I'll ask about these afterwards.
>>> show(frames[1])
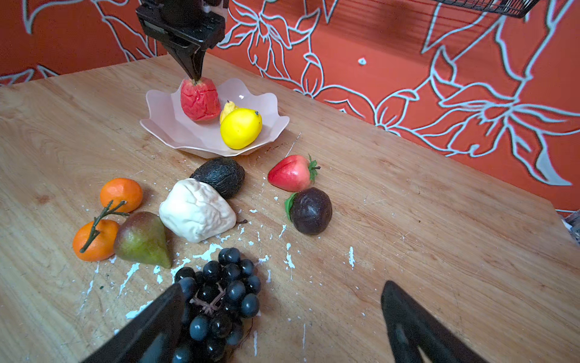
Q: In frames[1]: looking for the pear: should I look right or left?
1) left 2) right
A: 1
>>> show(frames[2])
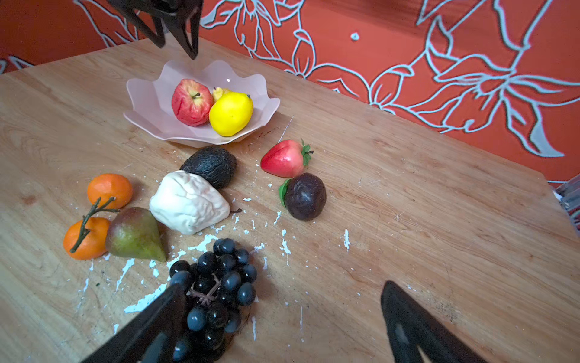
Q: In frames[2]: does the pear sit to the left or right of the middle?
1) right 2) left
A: 2
